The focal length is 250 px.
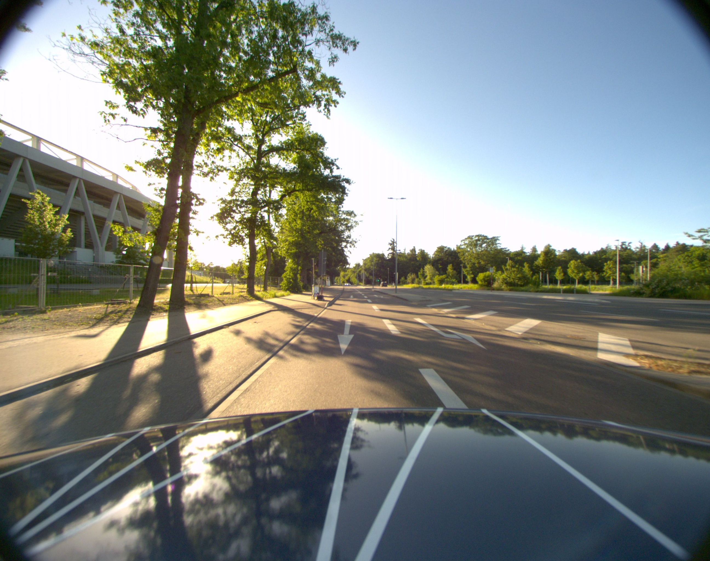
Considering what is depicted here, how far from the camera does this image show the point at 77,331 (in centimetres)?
710

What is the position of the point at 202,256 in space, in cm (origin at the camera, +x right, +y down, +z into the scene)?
(-1842, -321, 2984)

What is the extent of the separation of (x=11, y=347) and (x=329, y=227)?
3276cm

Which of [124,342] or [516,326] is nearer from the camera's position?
[124,342]

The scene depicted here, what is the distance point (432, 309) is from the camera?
45.9ft

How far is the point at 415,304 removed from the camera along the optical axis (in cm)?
1767

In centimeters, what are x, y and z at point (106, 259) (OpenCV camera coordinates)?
(-5324, -499, 5305)

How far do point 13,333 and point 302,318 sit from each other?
824 cm

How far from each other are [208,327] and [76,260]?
64.3 metres

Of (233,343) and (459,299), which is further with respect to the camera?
(459,299)

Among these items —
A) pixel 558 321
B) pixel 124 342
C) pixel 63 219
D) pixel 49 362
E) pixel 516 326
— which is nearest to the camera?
pixel 49 362

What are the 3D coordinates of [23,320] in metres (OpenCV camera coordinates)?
(-11.00, 1.24, 8.23)

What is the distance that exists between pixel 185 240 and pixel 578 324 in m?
15.5

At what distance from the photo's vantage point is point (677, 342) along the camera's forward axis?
6299 mm

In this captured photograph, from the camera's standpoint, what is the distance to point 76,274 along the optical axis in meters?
40.1

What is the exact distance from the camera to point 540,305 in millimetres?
15404

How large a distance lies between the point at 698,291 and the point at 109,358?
103 feet

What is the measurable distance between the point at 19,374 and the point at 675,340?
14.0m

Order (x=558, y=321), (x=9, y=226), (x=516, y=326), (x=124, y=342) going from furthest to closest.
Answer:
1. (x=9, y=226)
2. (x=558, y=321)
3. (x=516, y=326)
4. (x=124, y=342)

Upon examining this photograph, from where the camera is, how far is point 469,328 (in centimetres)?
863

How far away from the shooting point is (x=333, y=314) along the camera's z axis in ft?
42.7

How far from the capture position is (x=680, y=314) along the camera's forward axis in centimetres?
1090

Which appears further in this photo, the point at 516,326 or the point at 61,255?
the point at 61,255
